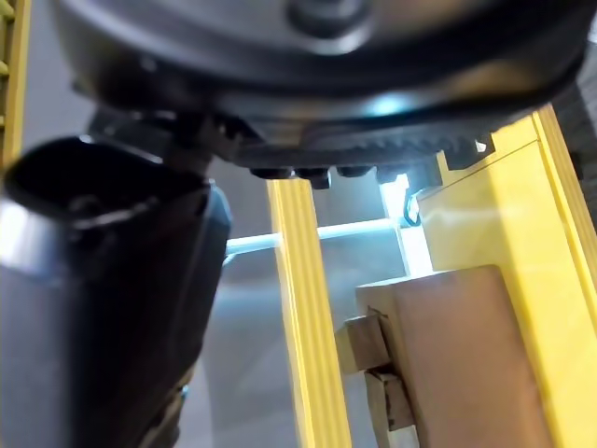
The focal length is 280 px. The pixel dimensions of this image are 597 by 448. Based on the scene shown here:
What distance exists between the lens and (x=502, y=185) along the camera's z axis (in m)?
0.657

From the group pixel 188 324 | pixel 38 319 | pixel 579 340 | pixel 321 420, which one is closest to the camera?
pixel 38 319

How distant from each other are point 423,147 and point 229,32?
44 mm

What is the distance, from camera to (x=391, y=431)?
23.29 inches

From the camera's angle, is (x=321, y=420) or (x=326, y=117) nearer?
(x=326, y=117)

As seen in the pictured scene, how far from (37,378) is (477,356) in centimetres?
77.4

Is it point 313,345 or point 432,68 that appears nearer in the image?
point 432,68

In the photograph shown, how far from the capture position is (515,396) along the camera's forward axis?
2.084ft

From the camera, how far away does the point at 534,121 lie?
564 mm

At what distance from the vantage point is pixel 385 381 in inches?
23.65

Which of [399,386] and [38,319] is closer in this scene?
[38,319]

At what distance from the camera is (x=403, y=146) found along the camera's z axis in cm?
6.2

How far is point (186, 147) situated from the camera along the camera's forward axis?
6.0 cm

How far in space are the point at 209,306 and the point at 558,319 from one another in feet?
2.430

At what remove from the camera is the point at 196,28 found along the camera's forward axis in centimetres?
4.3

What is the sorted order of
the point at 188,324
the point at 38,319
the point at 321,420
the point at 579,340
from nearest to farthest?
the point at 38,319, the point at 188,324, the point at 321,420, the point at 579,340

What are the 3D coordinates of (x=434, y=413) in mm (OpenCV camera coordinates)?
(273, 390, 599)

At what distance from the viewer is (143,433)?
2.46 inches

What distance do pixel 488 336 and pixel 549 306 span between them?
13.9 centimetres

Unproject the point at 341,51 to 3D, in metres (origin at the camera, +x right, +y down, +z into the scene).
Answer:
(0.006, -0.028, 0.045)

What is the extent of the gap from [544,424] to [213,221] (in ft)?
2.910

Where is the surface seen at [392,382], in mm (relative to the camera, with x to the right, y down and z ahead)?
(186, 324, 603)

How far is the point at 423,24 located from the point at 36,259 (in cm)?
6.9
